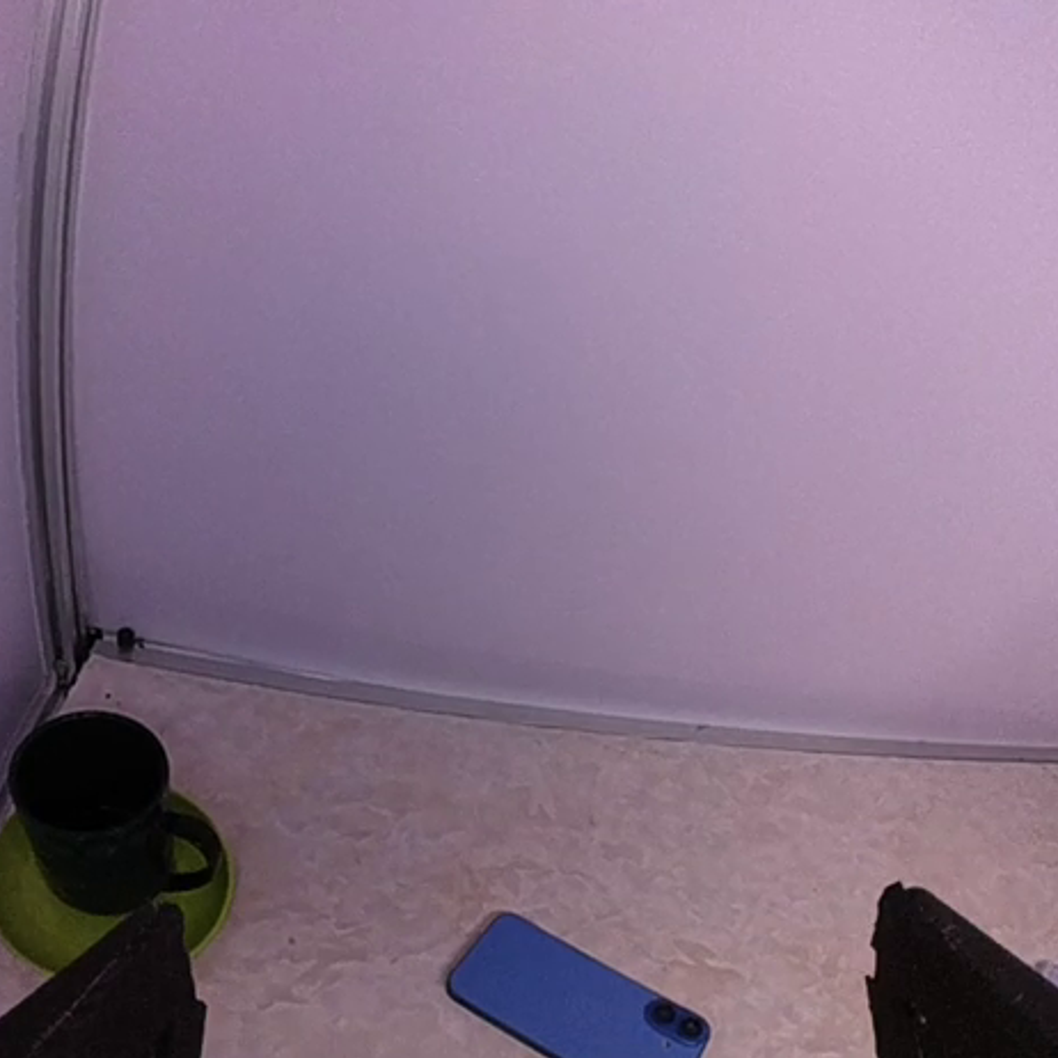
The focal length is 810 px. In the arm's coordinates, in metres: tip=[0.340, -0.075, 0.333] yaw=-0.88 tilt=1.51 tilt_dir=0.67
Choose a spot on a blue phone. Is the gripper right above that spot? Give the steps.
Blue phone: pixel (569, 1006)
Spot straight below the gripper: below the image
Error right in the image ≈ 0.099 m
Error up in the image ≈ 0.169 m
Image right, in the arm's axes = (cos(yaw), sin(yaw)) = (cos(-0.88), sin(-0.88)) = (0.637, -0.771)
Image up, in the arm's axes = (-sin(yaw), cos(yaw)) = (0.771, 0.637)
Move = error right × image right + error up × image up = 0.099 × (0.637, -0.771) + 0.169 × (0.771, 0.637) = (0.193, 0.031) m
New position = tip + move = (0.340, -0.075) + (0.193, 0.031) = (0.533, -0.044) m
Length of the move = √(0.193² + 0.031²) = 0.195 m
Lined up (within 0.02 m)? 0.195 ≥ 0.02, so no
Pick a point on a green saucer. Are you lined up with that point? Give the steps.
Green saucer: pixel (44, 928)
Spot straight below the gripper: below the image
Error right in the image ≈ -0.199 m
Error up in the image ≈ 0.156 m
Image right, in the arm's axes = (cos(yaw), sin(yaw)) = (cos(-0.88), sin(-0.88)) = (0.637, -0.771)
Image up, in the arm's axes = (-sin(yaw), cos(yaw)) = (0.771, 0.637)
Move = error right × image right + error up × image up = -0.199 × (0.637, -0.771) + 0.156 × (0.771, 0.637) = (-0.006, 0.253) m
New position = tip + move = (0.340, -0.075) + (-0.006, 0.253) = (0.334, 0.178) m
Length of the move = √((-0.006)² + 0.253²) = 0.253 m
Lined up (within 0.02 m)? 0.253 ≥ 0.02, so no
